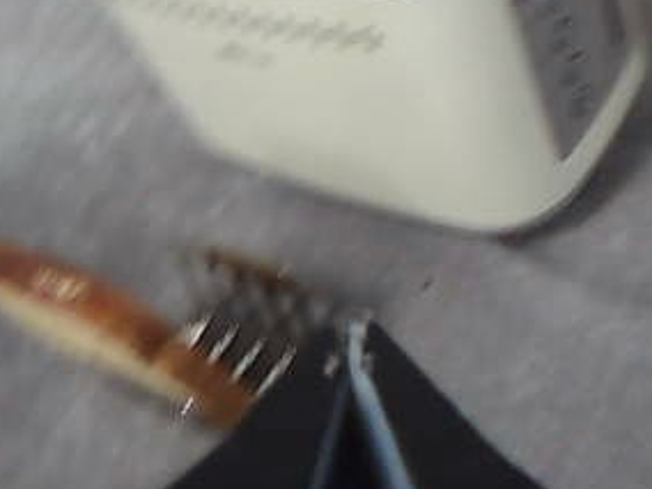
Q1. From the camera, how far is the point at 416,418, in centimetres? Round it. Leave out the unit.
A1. 10

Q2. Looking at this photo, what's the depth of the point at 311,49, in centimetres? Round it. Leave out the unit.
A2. 43

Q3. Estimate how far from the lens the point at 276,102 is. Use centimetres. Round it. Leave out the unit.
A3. 49

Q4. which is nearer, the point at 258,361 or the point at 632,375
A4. point at 632,375

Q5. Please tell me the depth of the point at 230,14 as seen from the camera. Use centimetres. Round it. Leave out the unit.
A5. 44

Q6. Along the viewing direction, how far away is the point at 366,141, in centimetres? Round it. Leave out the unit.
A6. 47

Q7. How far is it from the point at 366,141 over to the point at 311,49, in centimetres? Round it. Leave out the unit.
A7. 6

